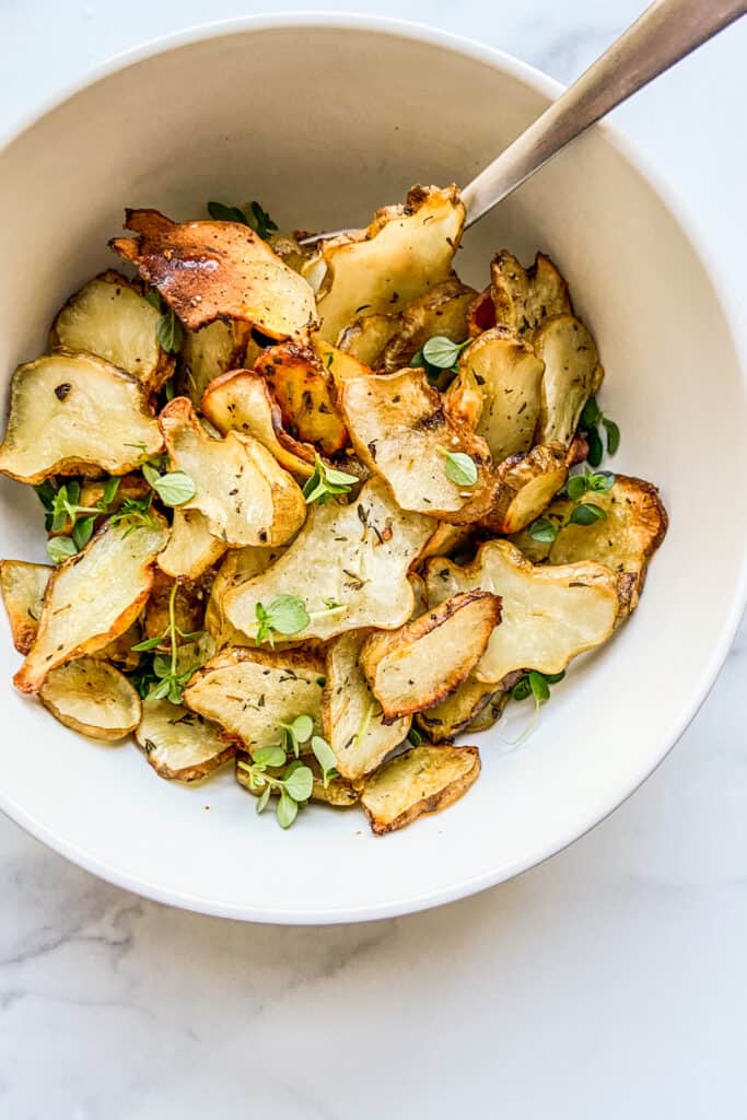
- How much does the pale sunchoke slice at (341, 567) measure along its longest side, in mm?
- 56 mm
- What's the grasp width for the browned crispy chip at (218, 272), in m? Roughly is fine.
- 0.03 m
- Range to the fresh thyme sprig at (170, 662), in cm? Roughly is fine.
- 43 cm
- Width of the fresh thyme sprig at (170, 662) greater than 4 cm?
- nope
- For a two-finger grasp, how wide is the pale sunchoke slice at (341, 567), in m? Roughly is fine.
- 0.03 m
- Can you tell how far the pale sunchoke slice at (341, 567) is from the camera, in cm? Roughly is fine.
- 42 cm
